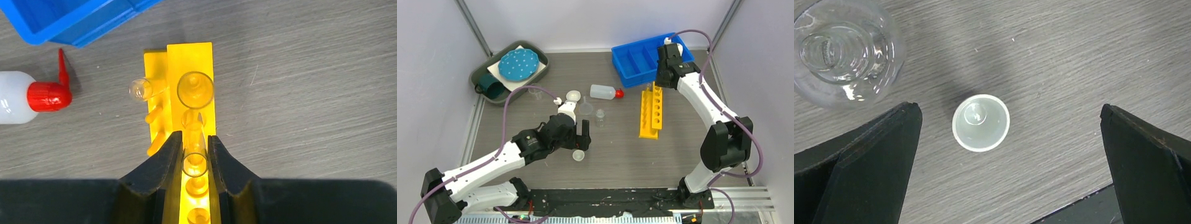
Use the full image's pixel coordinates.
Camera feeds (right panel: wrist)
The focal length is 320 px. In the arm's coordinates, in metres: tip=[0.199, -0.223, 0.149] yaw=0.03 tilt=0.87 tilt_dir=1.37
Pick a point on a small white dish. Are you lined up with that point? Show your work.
Small white dish: at (980, 122)
Where the gripper would land if lowered vertically: (978, 92)
Offset right in the image ≈ 0.004 m
Offset up in the image ≈ -0.026 m
Image right, in the arm's axes = (cos(yaw), sin(yaw)) = (cos(0.03), sin(0.03)) = (1.000, 0.030)
Image up, in the arm's axes = (-sin(yaw), cos(yaw)) = (-0.030, 1.000)
Move = offset right × image right + offset up × image up = 0.004 × (1.000, 0.030) + (-0.026) × (-0.030, 1.000) = (0.005, -0.026) m
New position = tip + move = (0.199, -0.223) + (0.005, -0.026) = (0.204, -0.249) m
Length of the move = √(0.005² + (-0.026)²) = 0.026 m
Lined up (within 0.02 m)? 0.026 ≥ 0.02, so no
